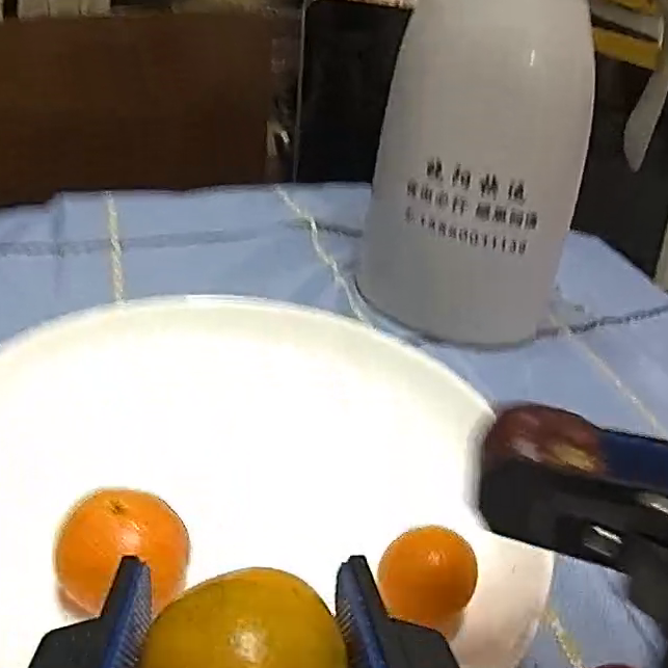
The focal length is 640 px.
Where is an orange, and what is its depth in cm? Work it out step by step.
Position in the image: (114, 524)
Edges: (54, 551), (189, 551)
Span in pixels = 189 - 54 = 135 px
True span ≈ 4.5 cm
Depth = focal length * true span / span in pixels = 640 * 4.5 / 135 = 21.3 cm
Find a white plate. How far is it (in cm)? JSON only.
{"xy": [293, 434], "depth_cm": 30.4}
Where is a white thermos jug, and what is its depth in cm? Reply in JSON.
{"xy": [484, 139], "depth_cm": 31.9}
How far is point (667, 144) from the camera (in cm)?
113.9
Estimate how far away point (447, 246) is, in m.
0.362
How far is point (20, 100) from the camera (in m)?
0.913
